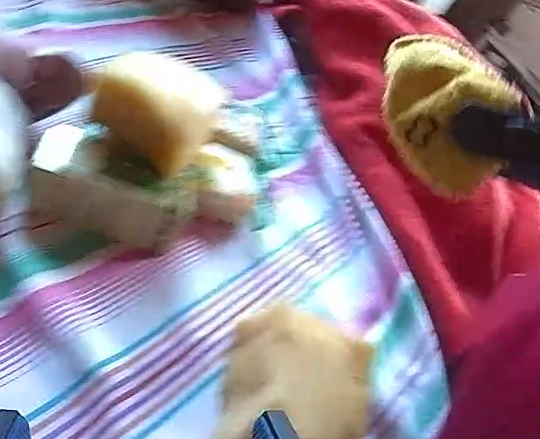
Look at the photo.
What's the distance from my viewpoint to point x=3, y=310? Roughly is fine. Write numbers in words. -> Seventeen centimetres
Nearer to camera: point x=130, y=400, or point x=367, y=31? -> Point x=130, y=400
Of the two, point x=154, y=390 and point x=311, y=224, which is closest to the camera? -> Point x=154, y=390
How far are point x=367, y=31 and point x=311, y=224 from each other? Roughly is fine. Write numbers in words. -> Twenty-two centimetres
What's the z-distance of point x=343, y=151 from the camera? Roughly is fine. Write numbers in words. -> Thirty-eight centimetres
